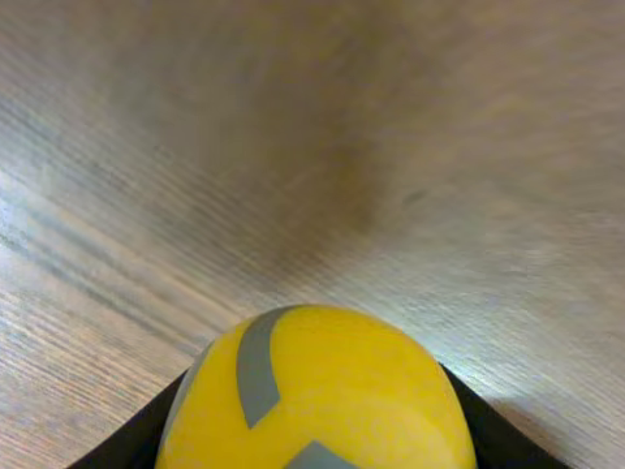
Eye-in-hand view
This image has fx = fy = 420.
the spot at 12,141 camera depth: 10.8 centimetres
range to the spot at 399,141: 10.9 centimetres
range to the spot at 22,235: 11.6 centimetres
